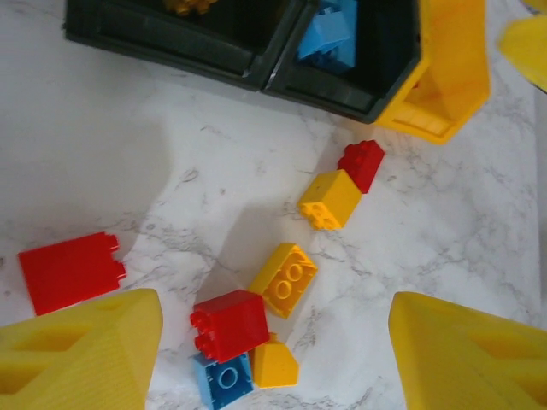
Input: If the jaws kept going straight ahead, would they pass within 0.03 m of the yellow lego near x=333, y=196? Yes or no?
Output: No
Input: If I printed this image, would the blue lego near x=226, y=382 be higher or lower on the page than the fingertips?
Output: Lower
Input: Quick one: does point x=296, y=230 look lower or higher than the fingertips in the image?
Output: Higher
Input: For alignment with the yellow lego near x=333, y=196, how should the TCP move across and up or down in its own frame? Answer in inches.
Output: Right by 1.8 in; down by 2.1 in
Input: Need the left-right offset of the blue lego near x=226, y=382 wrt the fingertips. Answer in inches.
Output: Left by 1.3 in
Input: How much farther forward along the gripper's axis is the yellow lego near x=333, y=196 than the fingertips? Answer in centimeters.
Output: 16.8 cm
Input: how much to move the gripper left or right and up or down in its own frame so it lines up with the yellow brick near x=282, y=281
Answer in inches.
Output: Right by 0.2 in; down by 3.9 in
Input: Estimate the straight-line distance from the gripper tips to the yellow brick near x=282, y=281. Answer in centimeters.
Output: 15.4 cm
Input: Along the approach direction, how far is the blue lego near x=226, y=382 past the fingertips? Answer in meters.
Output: 0.064 m
